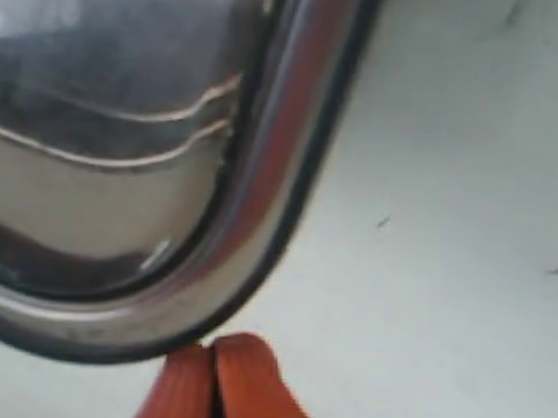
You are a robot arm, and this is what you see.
The z-distance from the camera to the point at (x=455, y=21) is 6.4 inches.
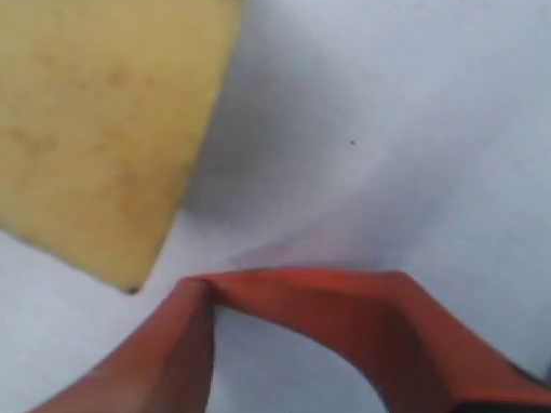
The z-distance from the camera to the point at (x=415, y=199) is 4.6 inches.
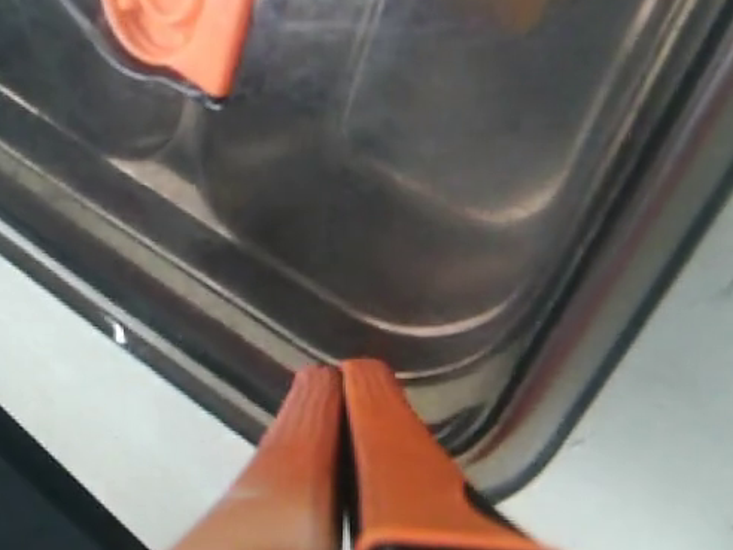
The z-distance from the camera to the point at (x=175, y=480) is 11.2 inches.
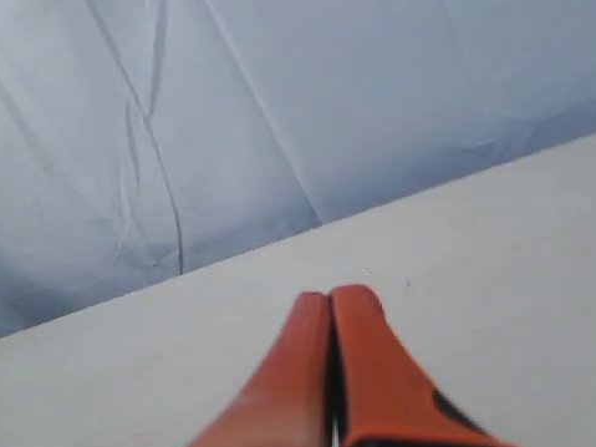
The z-distance from the camera to the point at (x=424, y=288) is 21.7 inches.
